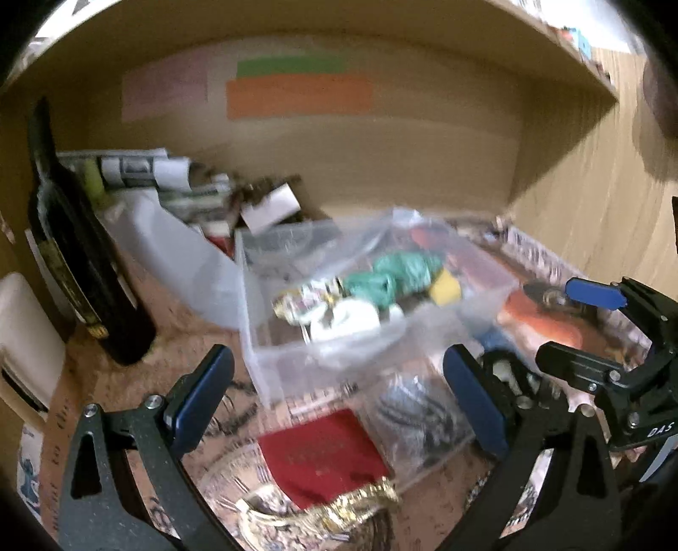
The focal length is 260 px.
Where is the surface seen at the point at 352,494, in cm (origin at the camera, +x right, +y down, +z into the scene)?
(0.9, 13.8, 11.9)

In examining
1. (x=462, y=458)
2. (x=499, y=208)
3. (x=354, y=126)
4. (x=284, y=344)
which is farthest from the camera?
(x=499, y=208)

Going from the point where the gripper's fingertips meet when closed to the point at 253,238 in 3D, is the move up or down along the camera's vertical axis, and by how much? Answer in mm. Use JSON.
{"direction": "up", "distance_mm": 72}

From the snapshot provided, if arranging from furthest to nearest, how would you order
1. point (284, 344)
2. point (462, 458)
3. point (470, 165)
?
1. point (470, 165)
2. point (284, 344)
3. point (462, 458)

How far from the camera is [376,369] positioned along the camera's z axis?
0.690 ft

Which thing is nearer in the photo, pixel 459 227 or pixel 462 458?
pixel 462 458

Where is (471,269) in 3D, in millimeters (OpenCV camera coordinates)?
(155, -5, 277)

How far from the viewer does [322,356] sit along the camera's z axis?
0.162m

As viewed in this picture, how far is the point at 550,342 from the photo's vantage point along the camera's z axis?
9.6 centimetres

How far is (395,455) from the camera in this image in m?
0.151

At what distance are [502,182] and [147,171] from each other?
571mm

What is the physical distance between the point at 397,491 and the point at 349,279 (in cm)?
18.7

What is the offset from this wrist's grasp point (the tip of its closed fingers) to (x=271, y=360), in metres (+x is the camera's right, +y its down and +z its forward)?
(-0.039, 0.016, 0.013)

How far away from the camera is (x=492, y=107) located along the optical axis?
1.076ft

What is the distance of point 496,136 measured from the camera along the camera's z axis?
1.191 ft

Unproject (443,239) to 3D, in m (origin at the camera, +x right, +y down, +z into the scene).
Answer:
(0.135, -0.045, 0.316)

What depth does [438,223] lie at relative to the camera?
31.9cm

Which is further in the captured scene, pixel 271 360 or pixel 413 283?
pixel 413 283

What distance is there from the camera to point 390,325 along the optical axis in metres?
0.170

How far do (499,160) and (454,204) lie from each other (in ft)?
0.449

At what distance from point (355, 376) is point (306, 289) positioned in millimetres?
87

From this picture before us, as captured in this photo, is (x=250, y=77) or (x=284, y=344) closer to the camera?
(x=284, y=344)

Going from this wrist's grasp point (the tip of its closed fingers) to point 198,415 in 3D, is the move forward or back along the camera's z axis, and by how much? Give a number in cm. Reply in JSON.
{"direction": "back", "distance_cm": 6.1}

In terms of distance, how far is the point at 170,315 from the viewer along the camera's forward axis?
217 millimetres

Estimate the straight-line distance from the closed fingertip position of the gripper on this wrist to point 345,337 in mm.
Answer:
30

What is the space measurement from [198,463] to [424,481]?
0.164 metres

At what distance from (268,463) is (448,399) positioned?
6.01 inches
